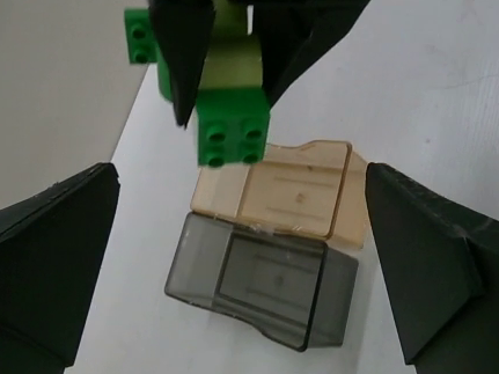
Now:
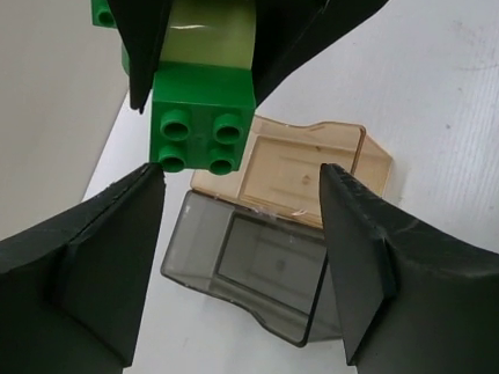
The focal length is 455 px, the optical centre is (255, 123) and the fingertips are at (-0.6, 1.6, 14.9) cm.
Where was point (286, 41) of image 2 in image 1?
[285, 63]
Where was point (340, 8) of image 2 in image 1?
[320, 36]
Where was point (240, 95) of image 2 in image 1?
[257, 106]
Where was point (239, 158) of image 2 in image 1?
[261, 153]
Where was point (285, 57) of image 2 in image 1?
[285, 74]
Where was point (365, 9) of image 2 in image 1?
[337, 35]
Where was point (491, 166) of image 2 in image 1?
[469, 174]
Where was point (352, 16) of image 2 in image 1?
[329, 41]
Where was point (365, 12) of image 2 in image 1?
[337, 37]
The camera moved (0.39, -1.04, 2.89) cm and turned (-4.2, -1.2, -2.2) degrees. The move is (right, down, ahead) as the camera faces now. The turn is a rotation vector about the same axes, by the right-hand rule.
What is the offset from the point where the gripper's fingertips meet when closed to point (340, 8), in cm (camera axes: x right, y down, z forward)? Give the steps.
Match in image 1: (320, 36)
Lens distortion: small
Without the rotation = (320, 36) rotated by (4.2, 1.2, 2.2) degrees = (335, 3)
Shift in x = 335 − 340 = -5 px, too small to triangulate
Depth by eye ≈ 13.2 cm
Right of the camera = (x − centre x) × depth / focal length = (340 − 255) × 13.2 / 455 = 2.5 cm
Down from the camera = (y − centre y) × depth / focal length = (8 − 123) × 13.2 / 455 = -3.3 cm
Offset = (right, down, depth) − fingertips = (2.5, -3.3, 13.2) − (-0.6, 1.6, 14.9) = (3.1, -4.9, -1.7) cm
Between the fingers? no
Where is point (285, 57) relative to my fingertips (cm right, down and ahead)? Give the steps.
Match in image 1: (285, 74)
Lens distortion: small
Without the rotation = (285, 74) rotated by (4.2, 1.2, 2.2) degrees = (297, 41)
Shift in y = 41 − 57 = -16 px
Pixels from centre = 41 − 123 = -82 px
Depth = (focal length × move down − pixels from centre × move ahead) / shift = (455 × (-1.04) − (-82) × 2.89) / (-16) = (-473.2 − (-236.98)) / (-16) = -236.22 / (-16) = 14.8 cm
Right of the camera = (x − centre x) × depth / focal length = (285 − 255) × 14.8 / 455 = 1.0 cm
Down from the camera = (y − centre y) × depth / focal length = (57 − 123) × 14.8 / 455 = -2.1 cm
Offset = (right, down, depth) − fingertips = (1.0, -2.1, 14.8) − (-0.6, 1.6, 14.9) = (1.6, -3.7, -0.1) cm
Between the fingers? no
